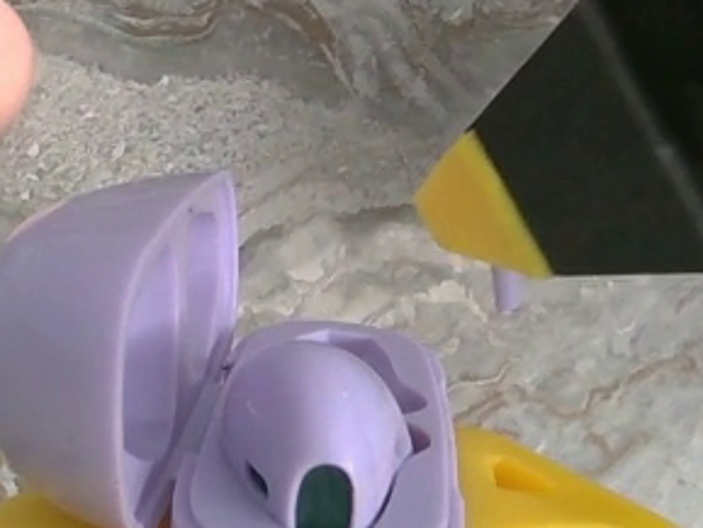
Work out how far pixel column 657, row 310 is from pixel column 546, row 256. [inches] 5.0
Find how much deeper pixel column 108, row 113 is than pixel column 451, row 473 in this image. [inches] 7.3
If I'm looking through this camera, how far away is pixel column 152, row 203? [inches] 2.8
Now determine: pixel column 679, row 193 or pixel column 657, row 310, which is farther from the camera? pixel column 657, row 310
